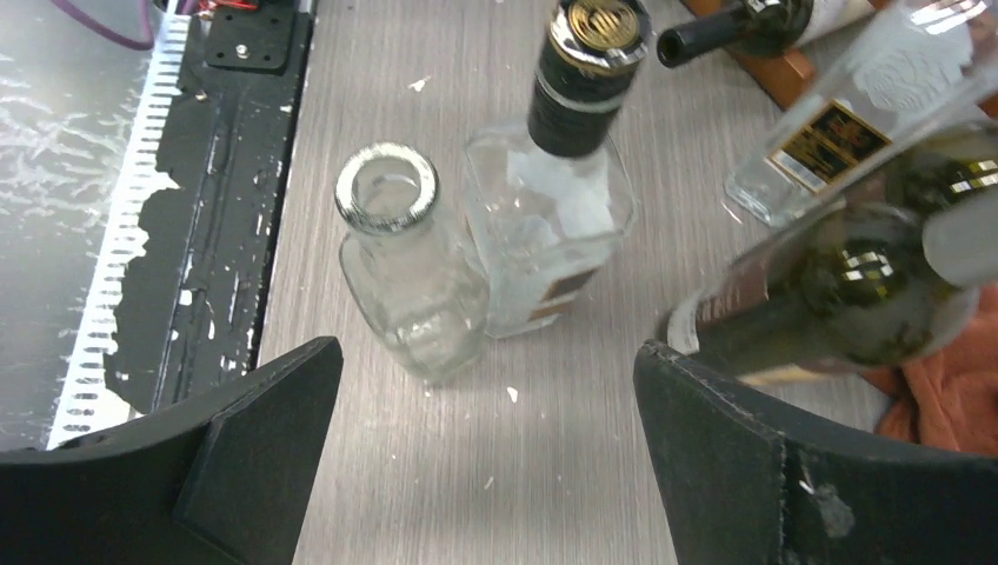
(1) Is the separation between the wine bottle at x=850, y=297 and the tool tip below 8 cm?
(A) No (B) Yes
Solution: (A) No
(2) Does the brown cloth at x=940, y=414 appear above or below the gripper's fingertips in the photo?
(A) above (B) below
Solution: (B) below
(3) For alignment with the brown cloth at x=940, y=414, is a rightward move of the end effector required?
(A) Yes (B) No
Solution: (A) Yes
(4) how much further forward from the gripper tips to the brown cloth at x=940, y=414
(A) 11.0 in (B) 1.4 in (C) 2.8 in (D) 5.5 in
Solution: (C) 2.8 in
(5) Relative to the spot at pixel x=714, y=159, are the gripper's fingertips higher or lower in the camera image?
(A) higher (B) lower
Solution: (B) lower
